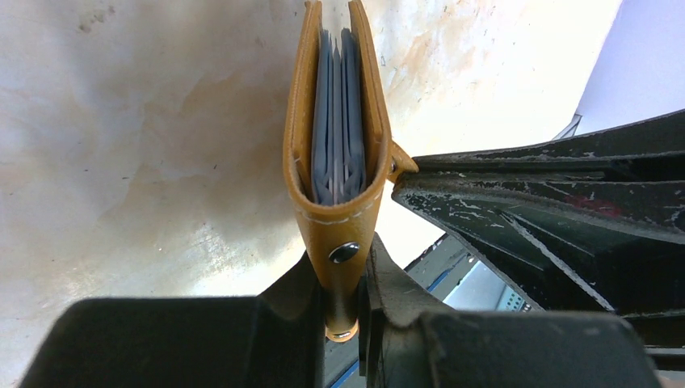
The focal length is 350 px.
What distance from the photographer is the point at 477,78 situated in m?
0.251

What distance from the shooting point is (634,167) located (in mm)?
95

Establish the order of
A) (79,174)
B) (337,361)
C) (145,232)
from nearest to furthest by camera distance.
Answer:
(79,174)
(145,232)
(337,361)

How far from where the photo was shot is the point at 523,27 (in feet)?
0.900

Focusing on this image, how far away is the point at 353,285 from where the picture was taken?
91 mm

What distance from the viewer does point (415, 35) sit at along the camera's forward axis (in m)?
0.173

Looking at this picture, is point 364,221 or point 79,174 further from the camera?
point 79,174

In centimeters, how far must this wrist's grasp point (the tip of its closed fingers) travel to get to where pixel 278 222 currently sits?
3.3

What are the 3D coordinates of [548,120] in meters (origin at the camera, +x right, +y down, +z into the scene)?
(0.279, -0.103, 0.483)

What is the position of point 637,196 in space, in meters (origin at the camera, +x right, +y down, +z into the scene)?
(0.073, 0.001, 0.088)

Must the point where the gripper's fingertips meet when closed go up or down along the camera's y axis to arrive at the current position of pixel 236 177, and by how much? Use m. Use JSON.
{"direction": "up", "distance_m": 0.025}

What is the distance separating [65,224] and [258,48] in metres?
0.075

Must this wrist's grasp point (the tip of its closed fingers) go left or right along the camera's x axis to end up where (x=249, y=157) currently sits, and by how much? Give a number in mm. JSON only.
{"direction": "left", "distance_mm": 37}

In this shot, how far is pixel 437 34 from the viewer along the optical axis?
0.618ft

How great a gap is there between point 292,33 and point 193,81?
3.9 cm

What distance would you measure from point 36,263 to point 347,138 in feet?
0.291

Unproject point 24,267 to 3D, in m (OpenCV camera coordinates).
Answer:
(-0.084, 0.019, 0.090)

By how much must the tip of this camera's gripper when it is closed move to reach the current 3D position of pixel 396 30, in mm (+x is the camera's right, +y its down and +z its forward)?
(22, -95, 12)

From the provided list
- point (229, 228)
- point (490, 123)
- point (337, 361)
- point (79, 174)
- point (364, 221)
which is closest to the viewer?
point (364, 221)

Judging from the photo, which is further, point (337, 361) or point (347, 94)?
point (337, 361)

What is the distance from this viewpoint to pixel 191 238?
0.125 meters

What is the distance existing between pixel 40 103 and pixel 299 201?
6.7 cm

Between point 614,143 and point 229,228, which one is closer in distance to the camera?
point 614,143

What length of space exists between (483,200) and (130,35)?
10.7 centimetres

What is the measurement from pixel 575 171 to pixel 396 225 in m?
0.156

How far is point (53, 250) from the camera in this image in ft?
0.305

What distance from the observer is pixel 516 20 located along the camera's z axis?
260mm
